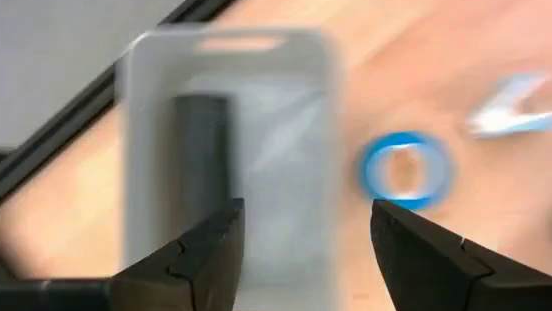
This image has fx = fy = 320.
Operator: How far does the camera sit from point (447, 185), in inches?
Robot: Close to 10.6 in.
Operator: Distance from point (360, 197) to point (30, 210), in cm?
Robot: ~29.8 cm
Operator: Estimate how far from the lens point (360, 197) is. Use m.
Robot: It's about 0.276 m away.
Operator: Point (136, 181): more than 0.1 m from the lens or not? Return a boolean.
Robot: True
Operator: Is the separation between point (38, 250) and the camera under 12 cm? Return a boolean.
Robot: False
